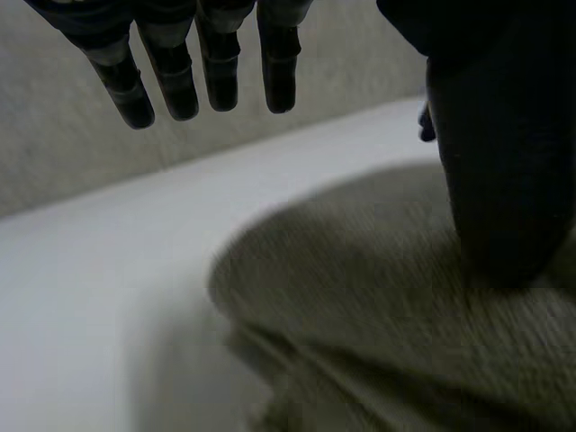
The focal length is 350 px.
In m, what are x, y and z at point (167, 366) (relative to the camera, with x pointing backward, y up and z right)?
(-0.262, -0.110, -0.090)

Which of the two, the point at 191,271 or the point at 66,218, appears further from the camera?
the point at 66,218

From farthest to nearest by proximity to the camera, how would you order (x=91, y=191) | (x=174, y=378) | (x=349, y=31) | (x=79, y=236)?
(x=349, y=31) > (x=91, y=191) > (x=79, y=236) > (x=174, y=378)

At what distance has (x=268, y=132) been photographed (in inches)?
30.89

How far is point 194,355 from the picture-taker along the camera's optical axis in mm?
267

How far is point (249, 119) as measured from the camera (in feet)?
2.48

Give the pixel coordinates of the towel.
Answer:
[359,305]

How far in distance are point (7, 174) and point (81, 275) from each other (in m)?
0.33

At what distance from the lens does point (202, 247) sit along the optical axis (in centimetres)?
39.4

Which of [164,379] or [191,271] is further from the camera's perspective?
[191,271]

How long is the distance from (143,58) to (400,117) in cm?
53.2

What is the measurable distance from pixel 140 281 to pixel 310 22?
67.2 centimetres

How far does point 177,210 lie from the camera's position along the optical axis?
19.34 inches

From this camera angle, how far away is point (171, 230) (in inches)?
17.26

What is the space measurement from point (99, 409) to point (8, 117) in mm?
539

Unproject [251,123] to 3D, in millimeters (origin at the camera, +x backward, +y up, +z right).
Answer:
(-763, 206, -81)

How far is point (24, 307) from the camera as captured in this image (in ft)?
1.17

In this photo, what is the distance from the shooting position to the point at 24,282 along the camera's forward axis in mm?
397
